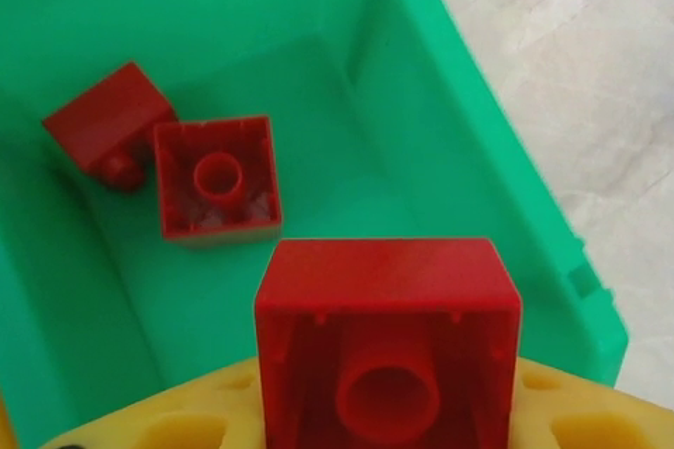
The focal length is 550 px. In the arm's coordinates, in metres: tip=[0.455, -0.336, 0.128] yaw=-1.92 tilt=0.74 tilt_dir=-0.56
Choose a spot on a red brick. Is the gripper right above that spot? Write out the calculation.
Red brick: at (387, 324)
Spot straight below the gripper: (387, 386)
Gap right in the image ≈ -0.006 m
Gap up in the image ≈ 0.010 m
Image right, in the arm's axes = (cos(yaw), sin(yaw)) = (cos(-1.92), sin(-1.92)) = (-0.342, -0.940)
Image up, in the arm's axes = (-sin(yaw), cos(yaw)) = (0.940, -0.342)
Move = gap right · image right + gap up · image up = -0.006 · (-0.342, -0.940) + 0.010 · (0.940, -0.342) = (0.011, 0.002) m
Goal = tip + move = (0.455, -0.336) + (0.011, 0.002) = (0.466, -0.334) m
Length of the move = √(0.011² + 0.002²) = 0.011 m
Lined up (within 0.02 m)? 0.011 < 0.02, so yes
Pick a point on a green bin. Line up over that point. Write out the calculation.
Green bin: at (434, 51)
Spot straight below the gripper: (387, 386)
Gap right in the image ≈ 0.016 m
Gap up in the image ≈ 0.075 m
Image right, in the arm's axes = (cos(yaw), sin(yaw)) = (cos(-1.92), sin(-1.92)) = (-0.342, -0.940)
Image up, in the arm's axes = (-sin(yaw), cos(yaw)) = (0.940, -0.342)
Move = gap right · image right + gap up · image up = 0.016 · (-0.342, -0.940) + 0.075 · (0.940, -0.342) = (0.065, -0.041) m
Goal = tip + move = (0.455, -0.336) + (0.065, -0.041) = (0.520, -0.377) m
Length of the move = √(0.065² + (-0.041)²) = 0.077 m
Lined up already (within 0.02 m)? 0.077 ≥ 0.02, so no
